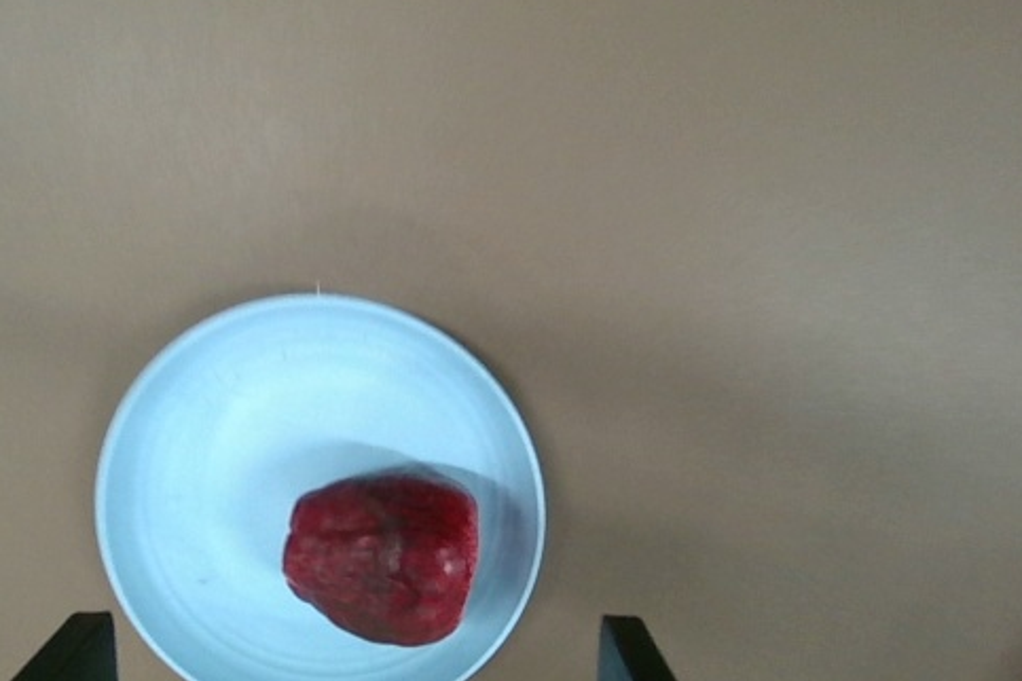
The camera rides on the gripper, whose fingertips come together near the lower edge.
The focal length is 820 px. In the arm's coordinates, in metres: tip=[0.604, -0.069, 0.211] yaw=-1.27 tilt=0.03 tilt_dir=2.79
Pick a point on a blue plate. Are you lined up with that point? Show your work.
Blue plate: at (286, 396)
Spot straight below the gripper: (395, 437)
Offset right in the image ≈ -0.049 m
Offset up in the image ≈ 0.020 m
Image right, in the arm's axes = (cos(yaw), sin(yaw)) = (cos(-1.27), sin(-1.27)) = (0.296, -0.955)
Image up, in the arm's axes = (-sin(yaw), cos(yaw)) = (0.955, 0.296)
Move = offset right × image right + offset up × image up = -0.049 × (0.296, -0.955) + 0.020 × (0.955, 0.296) = (0.005, 0.053) m
Target = tip + move = (0.604, -0.069) + (0.005, 0.053) = (0.609, -0.016) m
Length of the move = √(0.005² + 0.053²) = 0.053 m
Lined up (within 0.02 m)? 0.053 ≥ 0.02, so no
